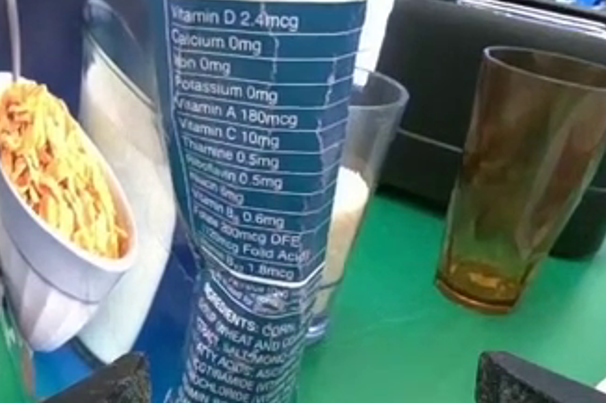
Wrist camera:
the box at column 220, row 214 vertical displacement from gripper boresight, wrist camera: 2.5 cm up.
fingertip-to-box at column 220, row 214 lateral offset: 1.8 cm left.
the box at column 220, row 214 forward separation from the fingertips along the gripper's pointing direction: 2.3 cm.
